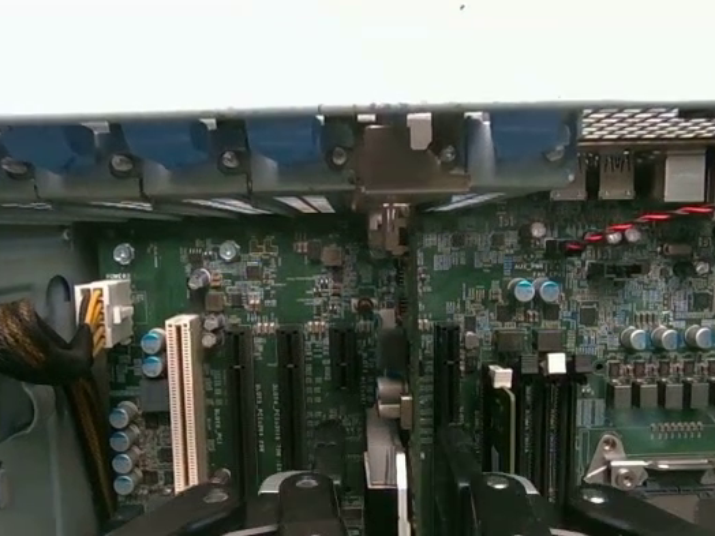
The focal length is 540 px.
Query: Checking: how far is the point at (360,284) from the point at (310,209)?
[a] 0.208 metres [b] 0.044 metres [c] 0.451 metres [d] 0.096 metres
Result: [b]
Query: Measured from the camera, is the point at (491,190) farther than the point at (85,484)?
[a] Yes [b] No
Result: [b]
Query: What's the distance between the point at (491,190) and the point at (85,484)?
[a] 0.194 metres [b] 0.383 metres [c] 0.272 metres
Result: [a]
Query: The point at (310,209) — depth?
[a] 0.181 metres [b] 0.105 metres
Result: [a]
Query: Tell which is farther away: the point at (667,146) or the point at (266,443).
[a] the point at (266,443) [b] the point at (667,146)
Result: [a]
